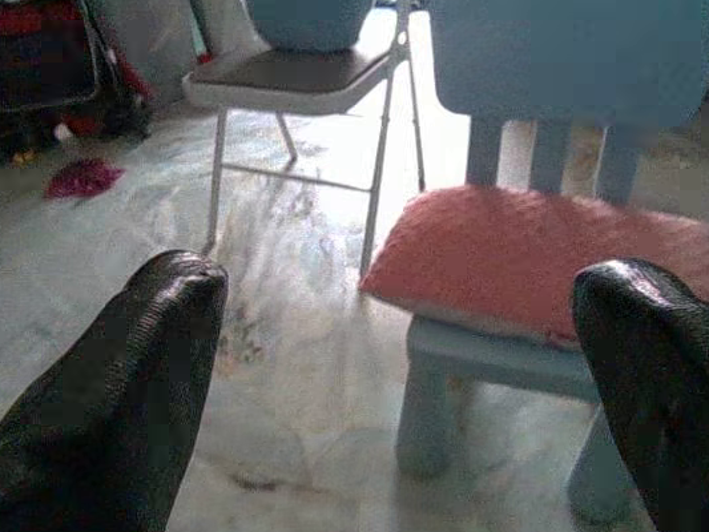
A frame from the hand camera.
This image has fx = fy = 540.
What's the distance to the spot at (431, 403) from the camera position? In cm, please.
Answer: 72.7 centimetres
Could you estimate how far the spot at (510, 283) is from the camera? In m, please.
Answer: 0.607 metres
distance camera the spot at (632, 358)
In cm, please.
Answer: 8.2 centimetres
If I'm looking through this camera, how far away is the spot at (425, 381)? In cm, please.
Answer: 68.6 centimetres
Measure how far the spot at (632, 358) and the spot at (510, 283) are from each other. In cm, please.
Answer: 54.2 centimetres
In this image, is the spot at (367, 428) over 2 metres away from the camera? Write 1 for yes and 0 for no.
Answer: 0
